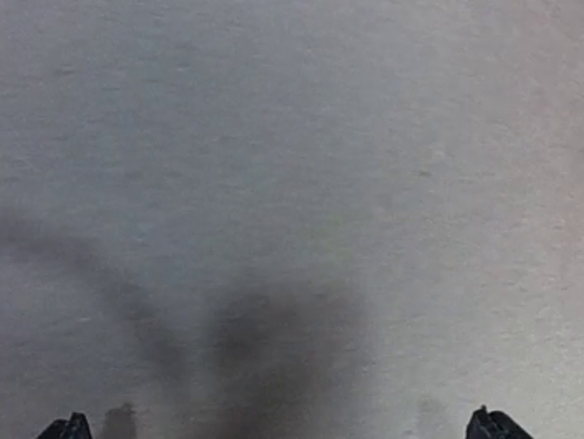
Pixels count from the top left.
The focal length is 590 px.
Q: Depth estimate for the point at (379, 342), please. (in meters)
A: 0.144
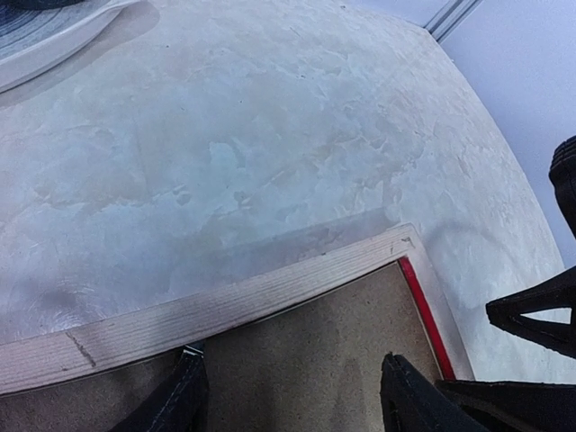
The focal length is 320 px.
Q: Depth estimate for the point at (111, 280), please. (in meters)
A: 0.107
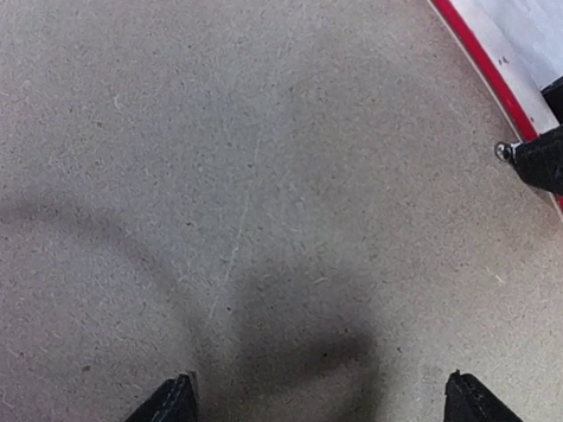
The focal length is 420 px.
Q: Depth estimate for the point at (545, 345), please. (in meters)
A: 0.121
